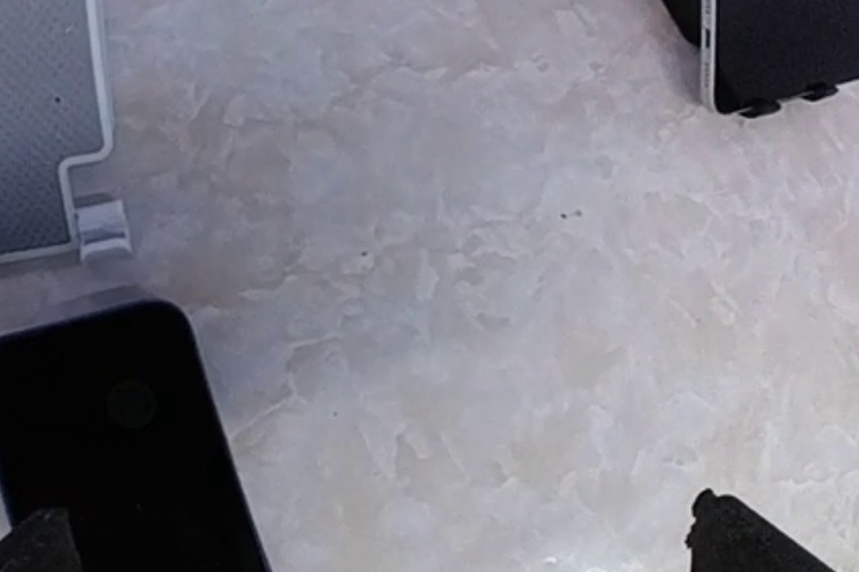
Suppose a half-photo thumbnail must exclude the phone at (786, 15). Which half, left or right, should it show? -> Left.
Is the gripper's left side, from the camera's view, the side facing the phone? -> No.
